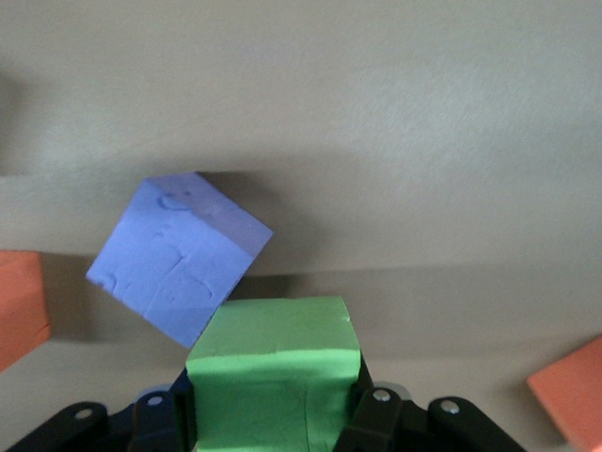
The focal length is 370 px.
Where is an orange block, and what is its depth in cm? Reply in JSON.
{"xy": [23, 315], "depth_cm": 22.6}
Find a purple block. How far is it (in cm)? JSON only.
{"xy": [182, 244], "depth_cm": 16.6}
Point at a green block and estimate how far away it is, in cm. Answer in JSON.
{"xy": [273, 366], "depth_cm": 12.9}
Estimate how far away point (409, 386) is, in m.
0.240
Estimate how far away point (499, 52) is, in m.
0.198
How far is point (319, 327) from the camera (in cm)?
14.8
